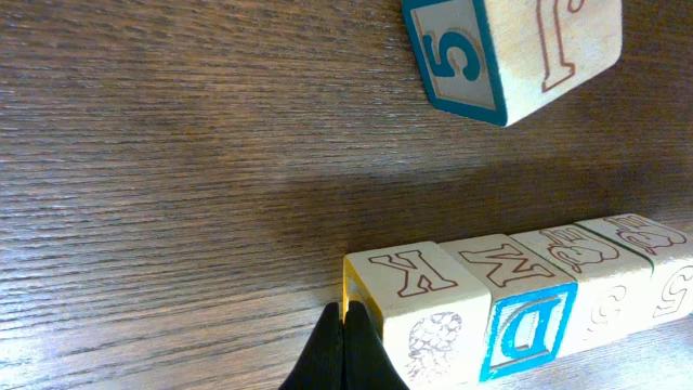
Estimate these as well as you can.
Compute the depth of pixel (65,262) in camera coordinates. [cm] Approximately 8.2cm.
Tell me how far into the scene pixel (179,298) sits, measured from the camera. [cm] 9.5cm or so.
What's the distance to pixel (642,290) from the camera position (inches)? Pixel (642,290) sits about 4.3in away.
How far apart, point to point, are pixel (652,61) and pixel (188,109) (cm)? approx 14.9cm
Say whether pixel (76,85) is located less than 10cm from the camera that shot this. Yes
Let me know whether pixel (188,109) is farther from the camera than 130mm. No
